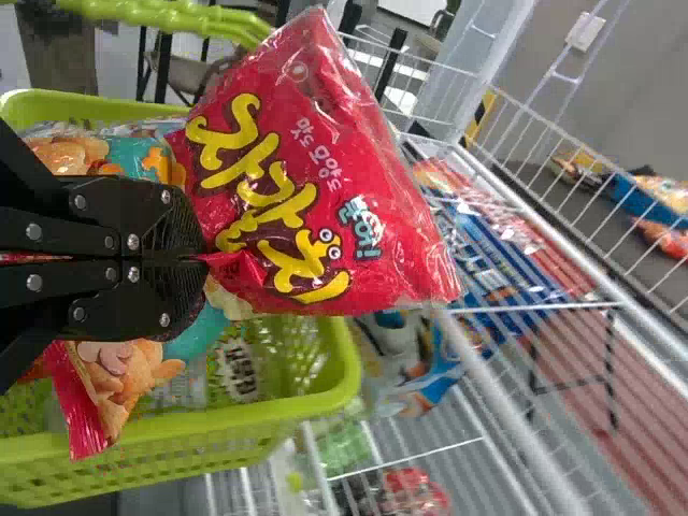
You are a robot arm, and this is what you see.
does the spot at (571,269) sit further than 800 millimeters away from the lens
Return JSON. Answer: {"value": false}
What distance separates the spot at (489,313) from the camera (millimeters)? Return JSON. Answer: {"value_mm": 444}
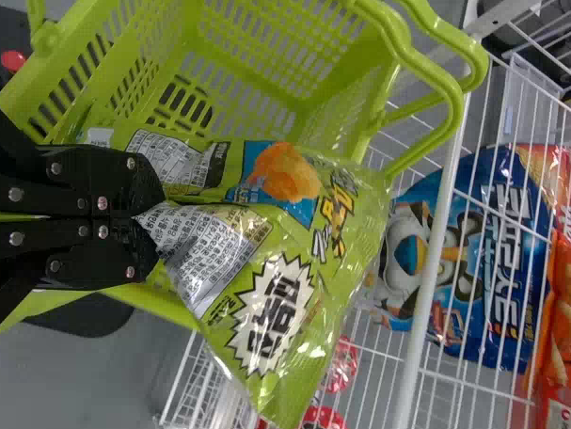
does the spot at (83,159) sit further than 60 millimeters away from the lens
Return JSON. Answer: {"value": true}
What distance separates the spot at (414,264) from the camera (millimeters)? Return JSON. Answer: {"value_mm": 493}
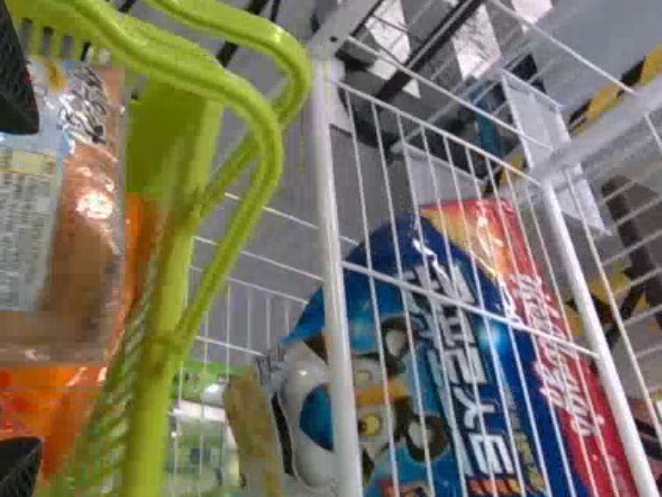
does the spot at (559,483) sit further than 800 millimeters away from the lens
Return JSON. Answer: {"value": false}
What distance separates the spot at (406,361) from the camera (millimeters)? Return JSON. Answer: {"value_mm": 469}
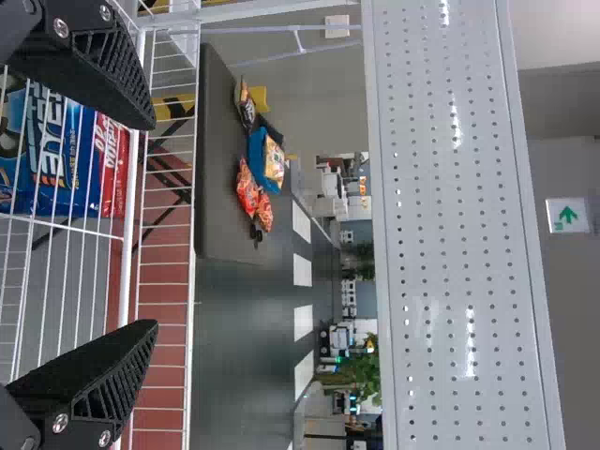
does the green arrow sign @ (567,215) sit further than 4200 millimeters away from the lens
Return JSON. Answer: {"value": false}
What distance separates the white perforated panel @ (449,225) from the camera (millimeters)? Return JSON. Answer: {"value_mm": 445}
